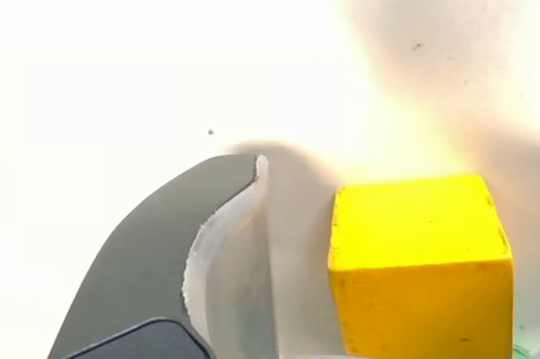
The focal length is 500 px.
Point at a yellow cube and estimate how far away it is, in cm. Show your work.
Position in the image: (422, 268)
Endpoints: (332, 284), (512, 266)
Apparent span = sqrt((512 - 332)^2 + (284 - 266)^2) = 181 px
Real span ≈ 3.9 cm
Depth = focal length * real span / apparent span = 500 * 3.9 / 181 = 10.8 cm
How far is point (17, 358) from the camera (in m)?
0.226
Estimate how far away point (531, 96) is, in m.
0.125
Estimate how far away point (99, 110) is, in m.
0.151
